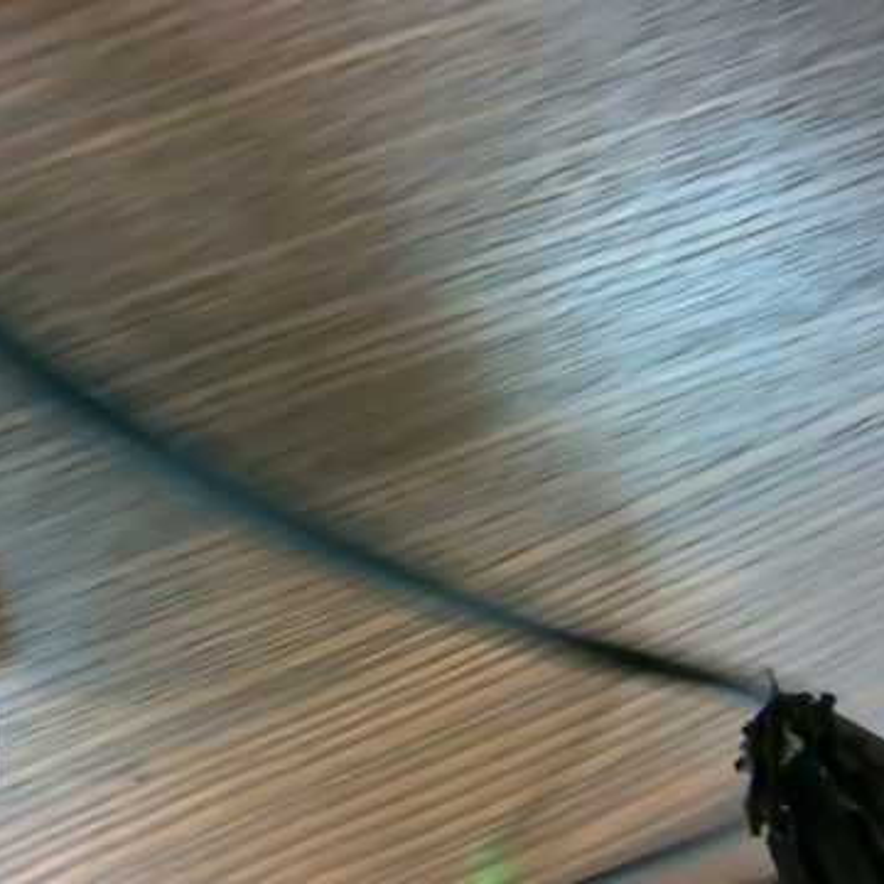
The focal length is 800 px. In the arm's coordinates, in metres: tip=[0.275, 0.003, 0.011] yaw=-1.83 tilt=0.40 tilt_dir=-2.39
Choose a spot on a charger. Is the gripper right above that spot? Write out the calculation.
Charger: pixel (214, 480)
Going straight down, the gripper lands at: (318, 582)
Gap right in the image ≈ -0.012 m
Gap up in the image ≈ 0.022 m
Image right, in the arm's axes = (cos(yaw), sin(yaw)) = (cos(-1.83), sin(-1.83)) = (-0.256, -0.967)
Image up, in the arm's axes = (-sin(yaw), cos(yaw)) = (0.967, -0.256)
Move = gap right × image right + gap up × image up = -0.012 × (-0.256, -0.967) + 0.022 × (0.967, -0.256) = (0.024, 0.006) m
Goal = tip + move = (0.275, 0.003) + (0.024, 0.006) = (0.299, 0.009) m
Distance to move = √(0.024² + 0.006²) = 0.025 m
Lined up (within 0.02 m)? 0.025 ≥ 0.02, so no
